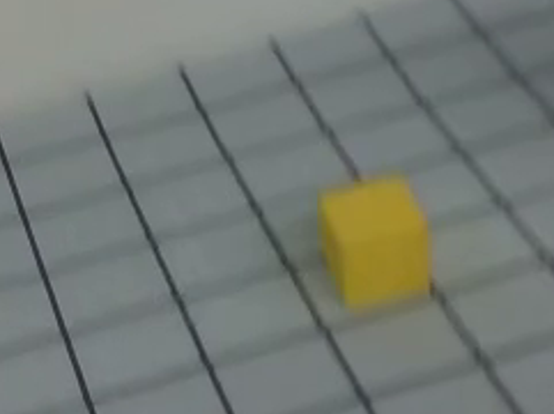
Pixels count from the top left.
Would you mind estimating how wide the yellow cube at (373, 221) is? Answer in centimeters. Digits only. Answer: 4.7
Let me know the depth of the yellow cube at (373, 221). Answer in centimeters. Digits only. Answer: 59.6
